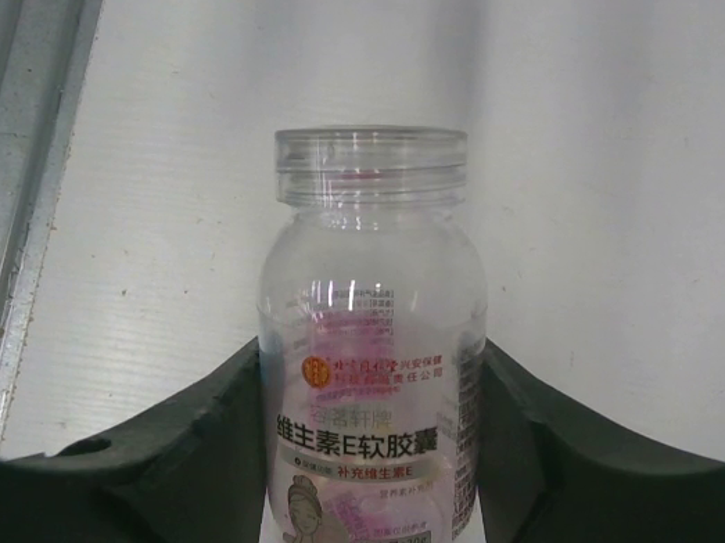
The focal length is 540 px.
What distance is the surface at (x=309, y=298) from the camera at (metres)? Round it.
0.10 metres, roughly.

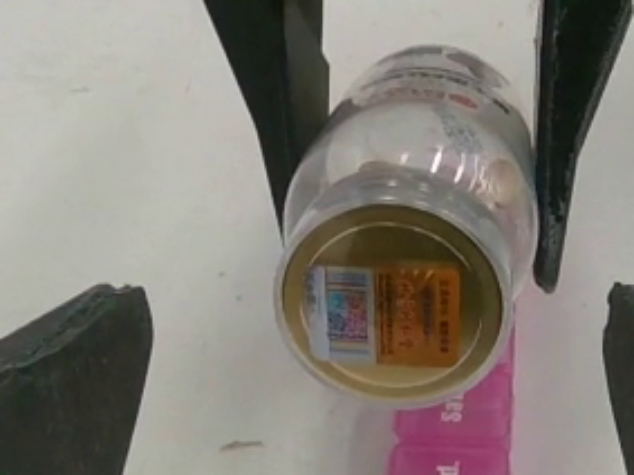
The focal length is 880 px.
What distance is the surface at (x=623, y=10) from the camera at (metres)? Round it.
0.16 metres, roughly.

